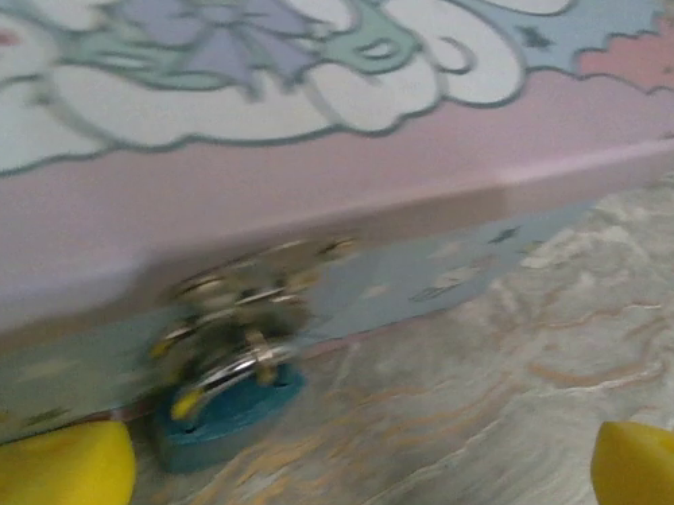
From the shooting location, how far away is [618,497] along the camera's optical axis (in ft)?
0.274

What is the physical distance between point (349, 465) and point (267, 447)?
0.018 m

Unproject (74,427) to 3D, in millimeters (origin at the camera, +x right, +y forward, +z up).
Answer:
(-43, 88, -29)

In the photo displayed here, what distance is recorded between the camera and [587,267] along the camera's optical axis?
166 mm

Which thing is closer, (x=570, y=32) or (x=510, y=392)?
(x=570, y=32)

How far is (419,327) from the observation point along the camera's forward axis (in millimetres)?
135

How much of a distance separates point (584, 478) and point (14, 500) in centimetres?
12.3

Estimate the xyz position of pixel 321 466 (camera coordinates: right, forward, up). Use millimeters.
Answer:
(-3, 111, -45)

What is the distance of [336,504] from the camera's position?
109 millimetres

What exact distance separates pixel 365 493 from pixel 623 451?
5.3cm

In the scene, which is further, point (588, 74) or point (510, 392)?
point (510, 392)

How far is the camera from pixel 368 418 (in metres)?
0.120

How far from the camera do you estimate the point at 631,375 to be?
15.1cm

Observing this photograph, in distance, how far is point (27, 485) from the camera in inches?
2.73

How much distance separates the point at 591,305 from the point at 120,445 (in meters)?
0.134

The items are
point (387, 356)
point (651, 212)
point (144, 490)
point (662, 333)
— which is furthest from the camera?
point (651, 212)

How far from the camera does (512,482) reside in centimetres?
12.3

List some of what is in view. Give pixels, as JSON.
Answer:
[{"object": "padlock", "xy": [229, 401]}, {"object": "metal hasp", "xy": [255, 283]}]
